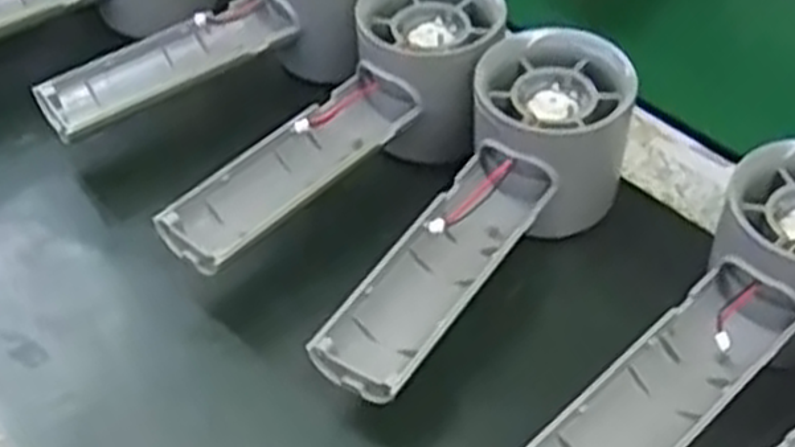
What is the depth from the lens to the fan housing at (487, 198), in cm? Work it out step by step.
Edges: (602, 37), (378, 405)
Actual size across the line of sight: about 15.2 cm
Size in pixels = sqrt((602 - 378)^2 + (405 - 37)^2) = 431 px
Focal length: about 1020 px
Depth = focal length * actual size / size in pixels = 1020 * 15.2 / 431 = 36.0 cm
